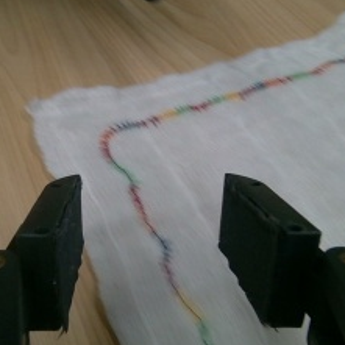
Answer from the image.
The range from the camera to the cloth @ (302, 145) is 192 mm.
The range from the camera to the spot at (166, 150) is 171 mm.
The estimated depth of the spot at (128, 199) from the camera is 152 mm.
The actual distance between the cloth @ (302, 145) and the spot at (167, 25) is close to 115 mm.
Of the spot at (166, 252) and the spot at (167, 25), the shallower in depth is the spot at (166, 252).
From the viewpoint of this photo, the spot at (209, 166) is 172 mm away.
Measured from the camera, the spot at (17, 154) is 152 mm away.
